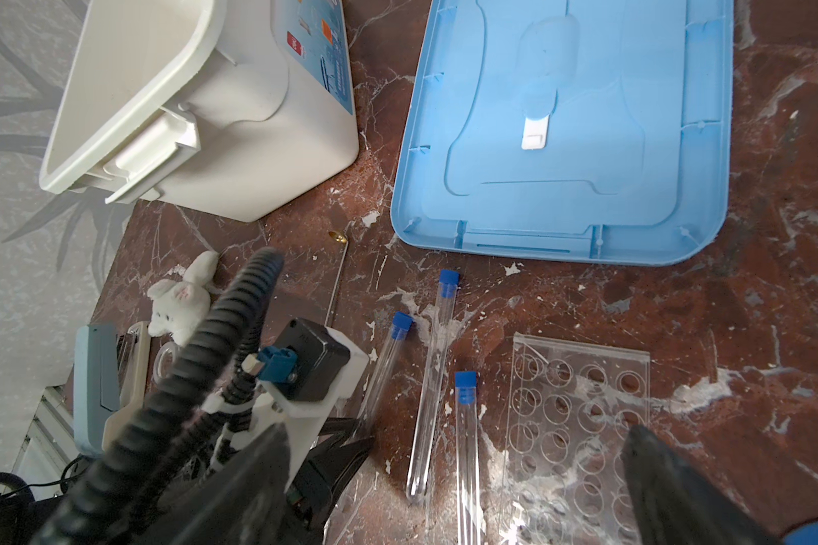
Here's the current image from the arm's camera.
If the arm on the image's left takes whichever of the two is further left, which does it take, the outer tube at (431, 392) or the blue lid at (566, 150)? the outer tube
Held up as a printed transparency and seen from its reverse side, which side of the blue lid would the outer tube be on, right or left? right
